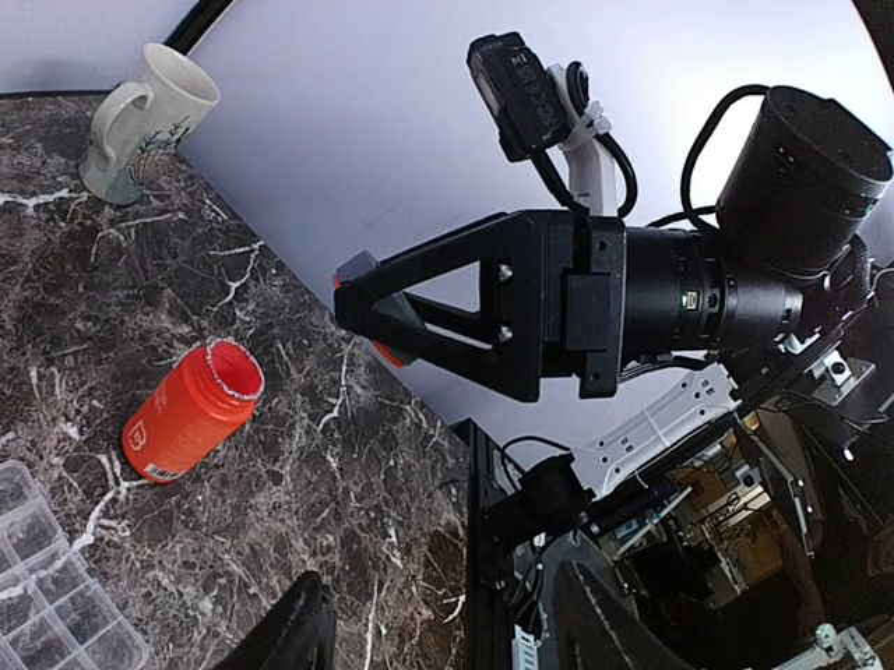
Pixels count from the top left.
If the photo is trimmed a little at a time from the bottom, which of the decorated mug or the orange bottle near x=210, y=394 gets cut off first?
A: the decorated mug
B: the orange bottle
B

Hit the orange bottle near x=210, y=394 from its left side, as seen in the image: would it move toward the picture's middle?
A: no
B: yes
B

